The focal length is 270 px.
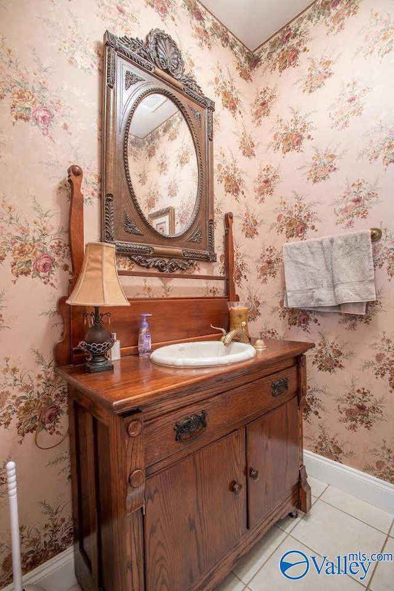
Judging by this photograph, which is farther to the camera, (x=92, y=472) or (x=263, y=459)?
(x=263, y=459)

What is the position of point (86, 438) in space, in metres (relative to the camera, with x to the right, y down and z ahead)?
(-0.37, 0.48, 0.89)

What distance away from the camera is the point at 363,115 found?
1.37 m

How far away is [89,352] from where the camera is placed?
868mm

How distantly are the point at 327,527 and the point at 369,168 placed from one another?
1729 millimetres

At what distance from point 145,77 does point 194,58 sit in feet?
1.51

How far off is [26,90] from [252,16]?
1498 millimetres

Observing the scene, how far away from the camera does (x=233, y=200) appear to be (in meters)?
1.68

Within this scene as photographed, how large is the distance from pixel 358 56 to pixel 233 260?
1.22 metres

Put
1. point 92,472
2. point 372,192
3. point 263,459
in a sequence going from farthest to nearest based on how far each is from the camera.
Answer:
point 372,192, point 263,459, point 92,472

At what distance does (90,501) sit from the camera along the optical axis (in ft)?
2.89

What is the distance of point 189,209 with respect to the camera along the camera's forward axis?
1.41 metres

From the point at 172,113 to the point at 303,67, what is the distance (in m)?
0.93

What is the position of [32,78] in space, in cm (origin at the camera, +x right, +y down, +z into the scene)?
(-58, -77, 95)

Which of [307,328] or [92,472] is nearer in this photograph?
[92,472]

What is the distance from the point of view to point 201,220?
4.79 ft

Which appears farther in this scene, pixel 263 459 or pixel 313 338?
pixel 313 338

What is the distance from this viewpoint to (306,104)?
1585mm

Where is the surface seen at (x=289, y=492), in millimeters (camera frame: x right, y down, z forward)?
(419, 898, 1217)

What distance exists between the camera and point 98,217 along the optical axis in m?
1.10

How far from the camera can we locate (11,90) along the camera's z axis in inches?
35.6

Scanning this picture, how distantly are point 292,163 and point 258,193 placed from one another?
28cm

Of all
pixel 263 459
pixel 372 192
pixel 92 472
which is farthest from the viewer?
pixel 372 192
